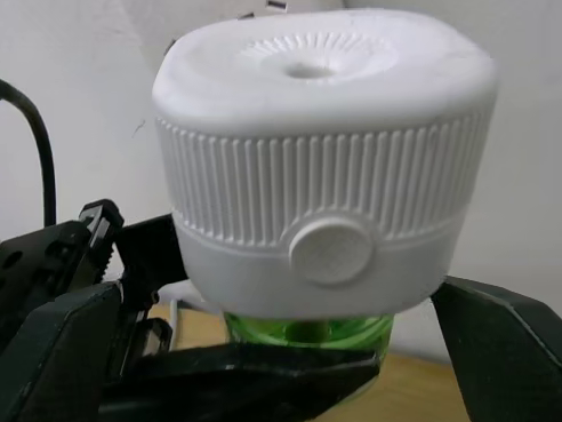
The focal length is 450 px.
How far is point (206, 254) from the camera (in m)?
0.078
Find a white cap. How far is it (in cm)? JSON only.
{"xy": [324, 135], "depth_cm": 6.1}
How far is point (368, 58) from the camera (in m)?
0.071
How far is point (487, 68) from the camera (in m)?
0.064
